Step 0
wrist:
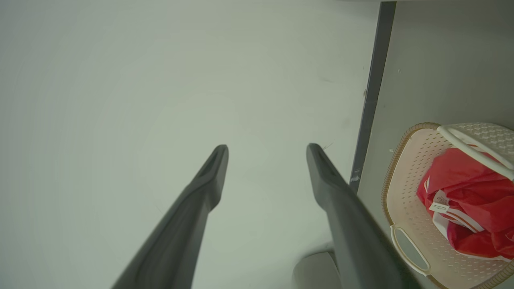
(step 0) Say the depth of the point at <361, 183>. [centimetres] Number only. 74.8
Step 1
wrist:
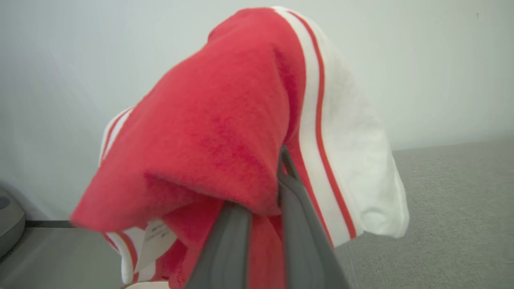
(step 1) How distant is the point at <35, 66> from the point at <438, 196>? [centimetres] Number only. 92.2
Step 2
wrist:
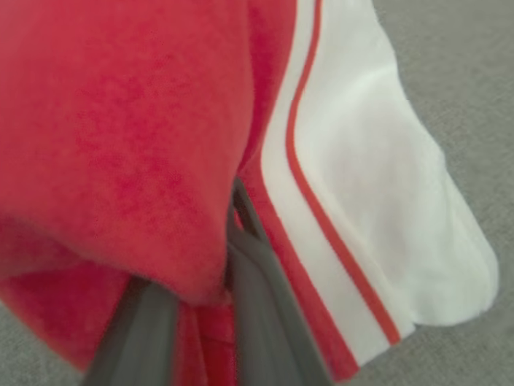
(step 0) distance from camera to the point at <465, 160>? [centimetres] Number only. 30.6
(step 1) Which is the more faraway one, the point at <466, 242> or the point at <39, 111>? point at <39, 111>
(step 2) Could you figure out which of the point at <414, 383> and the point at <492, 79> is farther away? point at <492, 79>
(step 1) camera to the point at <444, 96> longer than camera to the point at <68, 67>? No
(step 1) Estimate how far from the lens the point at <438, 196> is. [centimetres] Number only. 26.9
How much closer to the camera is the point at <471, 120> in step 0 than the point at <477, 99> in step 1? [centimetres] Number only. 6.9
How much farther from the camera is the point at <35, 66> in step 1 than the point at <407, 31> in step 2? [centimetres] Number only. 27.7
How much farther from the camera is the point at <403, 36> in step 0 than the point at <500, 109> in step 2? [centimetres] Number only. 25.0
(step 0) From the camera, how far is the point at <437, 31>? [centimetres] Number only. 37.1
